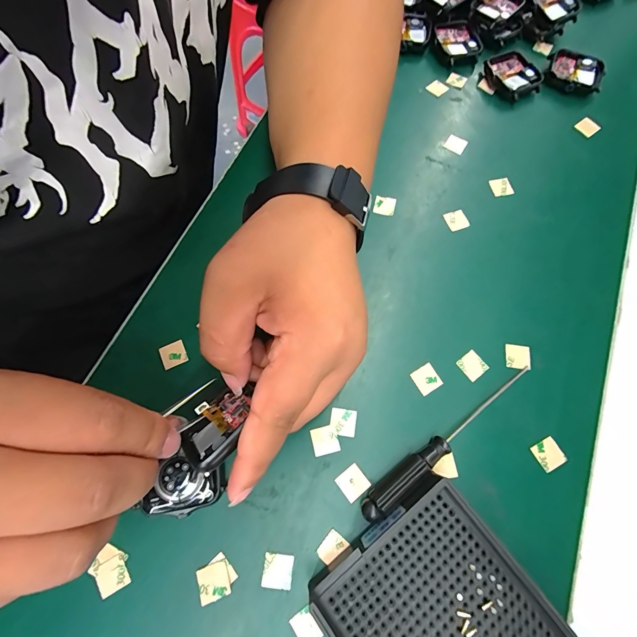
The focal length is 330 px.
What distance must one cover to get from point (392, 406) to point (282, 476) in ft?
0.252

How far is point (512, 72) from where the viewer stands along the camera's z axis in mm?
288

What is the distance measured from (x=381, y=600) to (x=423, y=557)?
0.094 feet

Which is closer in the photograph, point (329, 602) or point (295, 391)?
point (295, 391)

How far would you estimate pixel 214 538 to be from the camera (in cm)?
18.0

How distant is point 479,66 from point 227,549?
0.416 meters

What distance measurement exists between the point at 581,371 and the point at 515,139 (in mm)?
194

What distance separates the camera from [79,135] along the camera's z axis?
7.31 inches

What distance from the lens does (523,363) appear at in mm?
212

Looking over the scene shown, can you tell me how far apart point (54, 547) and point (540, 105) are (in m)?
0.421

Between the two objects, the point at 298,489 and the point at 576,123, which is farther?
the point at 576,123

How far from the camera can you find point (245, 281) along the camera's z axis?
0.146m

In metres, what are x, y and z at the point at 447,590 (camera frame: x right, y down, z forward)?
(0.063, 0.134, 0.162)

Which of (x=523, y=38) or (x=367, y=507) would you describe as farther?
(x=523, y=38)

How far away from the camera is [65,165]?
19.9cm

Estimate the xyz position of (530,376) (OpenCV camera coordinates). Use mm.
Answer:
(135, 37, 210)

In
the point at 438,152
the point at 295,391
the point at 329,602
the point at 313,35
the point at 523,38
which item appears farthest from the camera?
the point at 523,38

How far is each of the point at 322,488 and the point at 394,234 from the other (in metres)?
0.179

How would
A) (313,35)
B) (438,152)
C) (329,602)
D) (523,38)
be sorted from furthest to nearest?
(523,38) → (438,152) → (313,35) → (329,602)

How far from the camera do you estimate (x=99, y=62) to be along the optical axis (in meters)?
0.155

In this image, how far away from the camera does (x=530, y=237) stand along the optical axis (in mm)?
245

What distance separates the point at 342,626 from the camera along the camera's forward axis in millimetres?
158

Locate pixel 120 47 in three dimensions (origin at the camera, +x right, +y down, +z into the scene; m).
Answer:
(-0.088, -0.121, 0.148)
